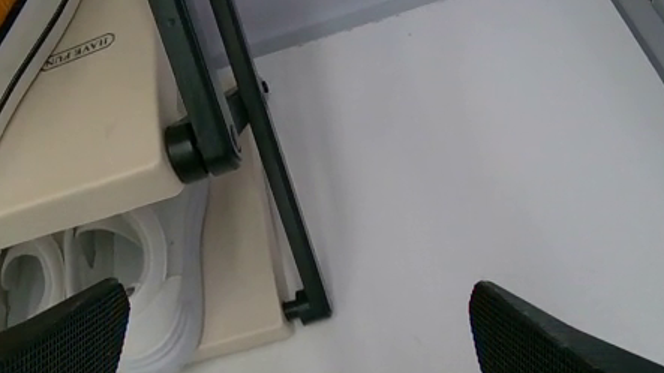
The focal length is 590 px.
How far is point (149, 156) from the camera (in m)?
0.24
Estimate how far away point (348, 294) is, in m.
0.43
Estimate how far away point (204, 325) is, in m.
0.42
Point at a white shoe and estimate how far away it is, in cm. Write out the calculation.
Pixel: (147, 247)
Edges: (66, 280), (201, 280)
Size in pixels = 201 - 66 = 135 px
True size ≈ 9.1 cm
Depth = focal length · true size / size in pixels = 590 · 9.1 / 135 = 39.8 cm
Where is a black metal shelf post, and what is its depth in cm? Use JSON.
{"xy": [204, 138], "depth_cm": 24.3}
